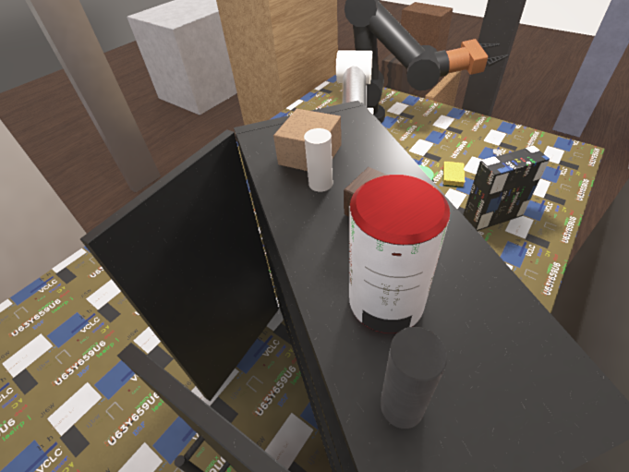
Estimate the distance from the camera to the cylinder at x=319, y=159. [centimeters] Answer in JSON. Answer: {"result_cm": 40.3}
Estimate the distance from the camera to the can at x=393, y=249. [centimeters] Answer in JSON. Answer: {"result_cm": 23.0}
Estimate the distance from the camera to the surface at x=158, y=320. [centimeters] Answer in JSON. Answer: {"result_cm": 54.9}
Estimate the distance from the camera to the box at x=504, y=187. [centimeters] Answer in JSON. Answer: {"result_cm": 91.7}
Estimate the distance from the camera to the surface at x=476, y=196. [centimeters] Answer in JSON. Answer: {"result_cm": 96.4}
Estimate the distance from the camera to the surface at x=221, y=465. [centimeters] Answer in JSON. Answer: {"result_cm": 70.1}
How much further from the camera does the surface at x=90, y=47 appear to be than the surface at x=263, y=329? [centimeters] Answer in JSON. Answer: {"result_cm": 115.0}
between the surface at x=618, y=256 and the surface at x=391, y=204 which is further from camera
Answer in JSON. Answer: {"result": "surface at x=618, y=256"}
